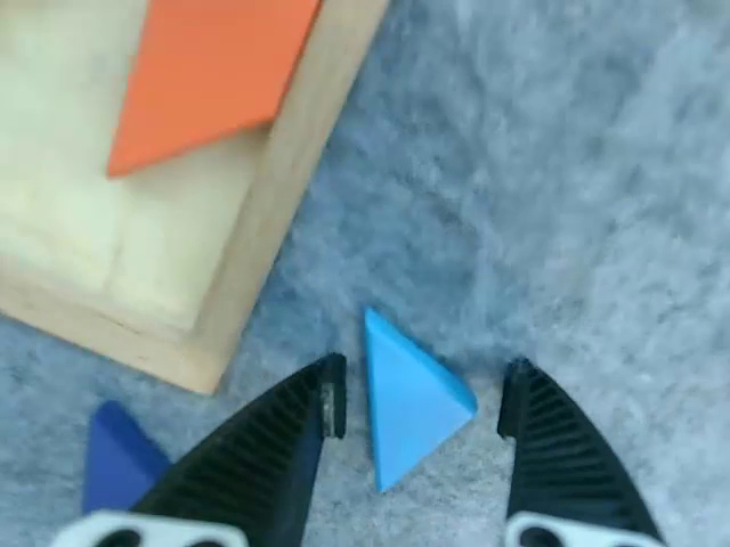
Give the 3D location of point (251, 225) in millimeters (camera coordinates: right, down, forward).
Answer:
(-24, -9, 98)

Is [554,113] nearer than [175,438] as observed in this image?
Yes

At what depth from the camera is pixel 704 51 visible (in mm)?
92

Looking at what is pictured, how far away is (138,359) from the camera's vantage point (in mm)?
110

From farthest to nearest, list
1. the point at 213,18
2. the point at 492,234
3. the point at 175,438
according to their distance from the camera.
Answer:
the point at 175,438
the point at 492,234
the point at 213,18

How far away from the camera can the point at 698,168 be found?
0.099m

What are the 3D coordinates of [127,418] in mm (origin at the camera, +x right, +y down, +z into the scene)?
(-60, 35, 124)

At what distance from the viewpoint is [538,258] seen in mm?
107

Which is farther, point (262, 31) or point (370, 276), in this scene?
point (370, 276)

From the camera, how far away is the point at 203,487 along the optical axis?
0.082 m

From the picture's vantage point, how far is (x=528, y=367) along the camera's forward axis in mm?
113

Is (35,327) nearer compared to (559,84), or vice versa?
(559,84)

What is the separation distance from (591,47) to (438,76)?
0.090 ft

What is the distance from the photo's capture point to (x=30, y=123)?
98mm

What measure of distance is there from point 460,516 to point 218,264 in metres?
0.090

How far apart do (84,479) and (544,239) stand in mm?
119

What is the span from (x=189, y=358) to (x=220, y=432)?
0.077ft

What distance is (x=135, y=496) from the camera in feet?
0.407

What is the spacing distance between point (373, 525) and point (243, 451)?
62 mm

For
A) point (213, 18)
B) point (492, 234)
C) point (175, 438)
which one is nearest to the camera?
point (213, 18)

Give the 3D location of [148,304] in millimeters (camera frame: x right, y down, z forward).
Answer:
(-49, 7, 112)

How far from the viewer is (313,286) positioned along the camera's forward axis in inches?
4.37

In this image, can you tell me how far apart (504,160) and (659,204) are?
3.2 centimetres
